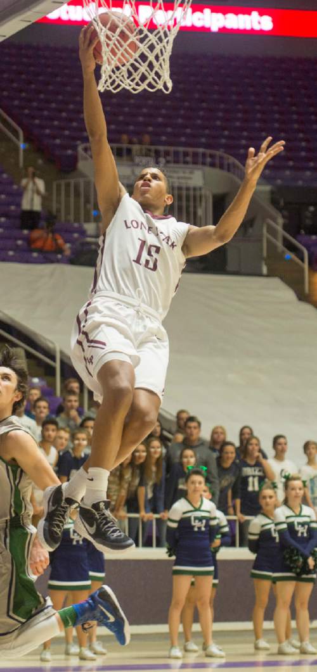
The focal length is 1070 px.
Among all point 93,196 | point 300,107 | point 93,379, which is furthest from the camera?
point 300,107

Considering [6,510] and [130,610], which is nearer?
[6,510]

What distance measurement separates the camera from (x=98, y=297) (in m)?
5.21

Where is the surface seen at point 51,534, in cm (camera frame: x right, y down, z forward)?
(-50, 92, 496)

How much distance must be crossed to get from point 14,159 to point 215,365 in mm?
6683

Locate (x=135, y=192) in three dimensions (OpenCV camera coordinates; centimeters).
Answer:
(-12, -76, 564)

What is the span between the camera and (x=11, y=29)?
5.98 m

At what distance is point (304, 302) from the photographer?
18.2 metres

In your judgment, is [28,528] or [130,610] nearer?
[28,528]

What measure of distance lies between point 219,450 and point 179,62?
13.5 m

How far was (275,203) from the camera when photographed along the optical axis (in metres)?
19.7

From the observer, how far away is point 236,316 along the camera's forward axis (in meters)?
17.2

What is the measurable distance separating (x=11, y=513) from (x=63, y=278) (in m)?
11.3

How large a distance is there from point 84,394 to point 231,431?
80.3 inches

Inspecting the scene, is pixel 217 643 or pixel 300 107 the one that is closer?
pixel 217 643

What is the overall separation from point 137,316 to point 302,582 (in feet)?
22.1

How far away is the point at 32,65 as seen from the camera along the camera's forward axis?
22.5m

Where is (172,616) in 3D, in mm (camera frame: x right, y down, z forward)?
(134, 2754, 10477)

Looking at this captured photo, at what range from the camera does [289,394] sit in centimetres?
1548

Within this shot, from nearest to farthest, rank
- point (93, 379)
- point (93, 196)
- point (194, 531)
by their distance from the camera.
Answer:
point (93, 379) < point (194, 531) < point (93, 196)

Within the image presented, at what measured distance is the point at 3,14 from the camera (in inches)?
232

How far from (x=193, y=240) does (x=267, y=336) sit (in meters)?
11.4

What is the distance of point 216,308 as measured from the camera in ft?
56.9
